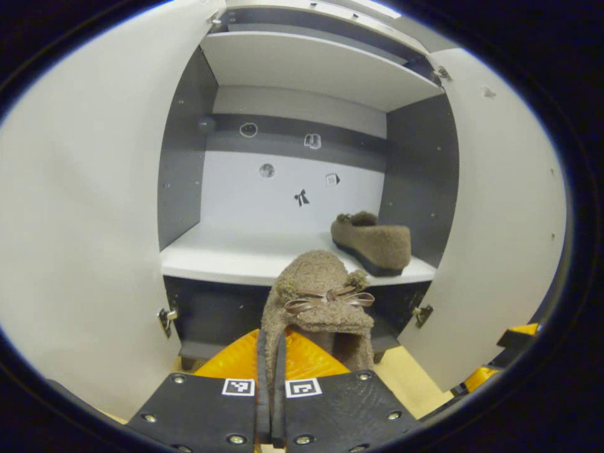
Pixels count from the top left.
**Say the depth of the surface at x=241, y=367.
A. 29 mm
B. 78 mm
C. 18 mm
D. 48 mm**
B.

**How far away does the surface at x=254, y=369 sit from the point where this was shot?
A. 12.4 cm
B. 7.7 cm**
B.

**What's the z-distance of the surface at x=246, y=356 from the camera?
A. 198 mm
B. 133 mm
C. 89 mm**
C.

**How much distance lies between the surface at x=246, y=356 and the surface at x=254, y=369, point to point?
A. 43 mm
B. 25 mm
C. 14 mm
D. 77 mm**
C.

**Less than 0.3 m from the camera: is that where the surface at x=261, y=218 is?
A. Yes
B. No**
B.

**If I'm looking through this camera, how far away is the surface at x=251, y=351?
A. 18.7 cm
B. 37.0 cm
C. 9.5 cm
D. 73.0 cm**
C.

